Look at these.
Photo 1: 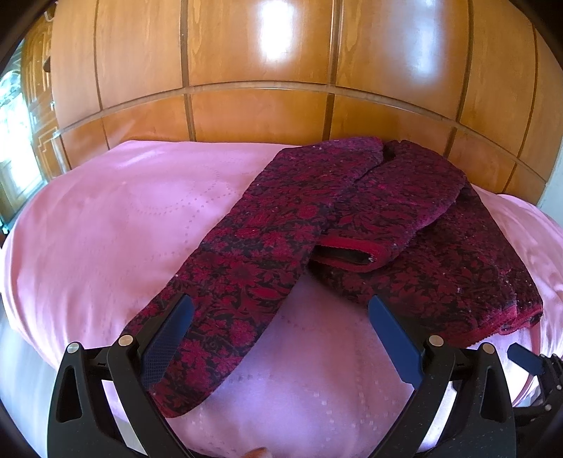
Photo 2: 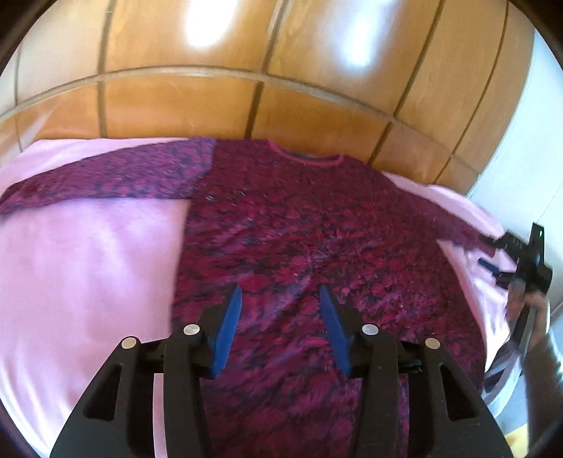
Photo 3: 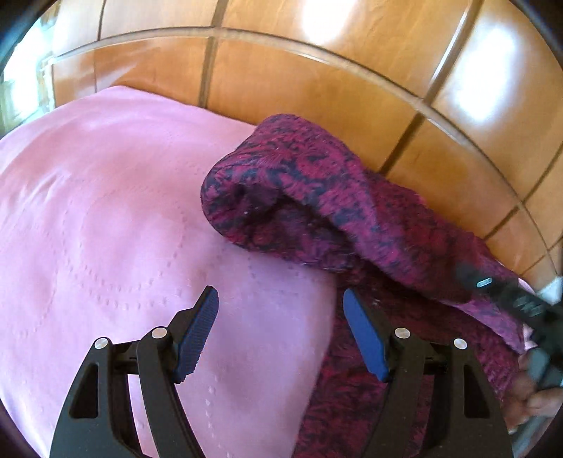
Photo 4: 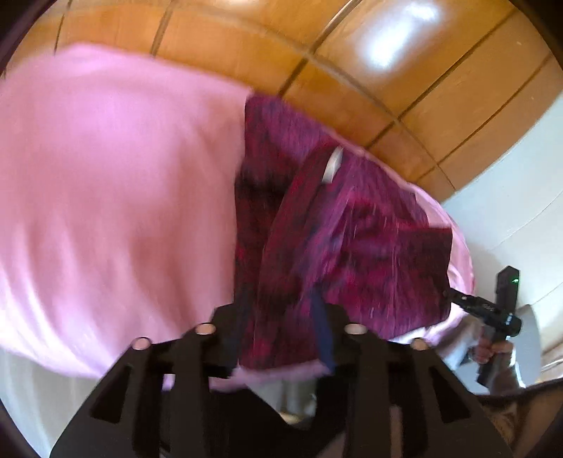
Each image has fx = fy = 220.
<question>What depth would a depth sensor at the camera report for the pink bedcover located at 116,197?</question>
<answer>Roughly 0.162 m from the viewpoint.</answer>
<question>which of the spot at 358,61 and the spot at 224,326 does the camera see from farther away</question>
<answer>That's the spot at 358,61.</answer>
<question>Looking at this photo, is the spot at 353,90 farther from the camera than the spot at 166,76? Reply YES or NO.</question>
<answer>YES</answer>
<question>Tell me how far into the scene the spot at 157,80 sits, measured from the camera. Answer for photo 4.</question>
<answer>About 0.277 m.</answer>
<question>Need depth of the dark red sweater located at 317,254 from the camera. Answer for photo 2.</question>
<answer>The depth is 0.224 m.</answer>
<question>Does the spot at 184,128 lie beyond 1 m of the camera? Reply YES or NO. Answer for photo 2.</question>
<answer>NO</answer>
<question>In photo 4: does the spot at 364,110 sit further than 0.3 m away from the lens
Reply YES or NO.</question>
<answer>YES</answer>
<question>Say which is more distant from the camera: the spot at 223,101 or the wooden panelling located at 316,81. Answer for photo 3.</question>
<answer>The spot at 223,101 lies farther out.</answer>
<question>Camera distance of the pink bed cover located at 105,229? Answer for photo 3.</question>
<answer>It's about 0.144 m away.</answer>
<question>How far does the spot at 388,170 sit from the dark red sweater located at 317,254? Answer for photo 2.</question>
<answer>That's roughly 0.603 m.</answer>
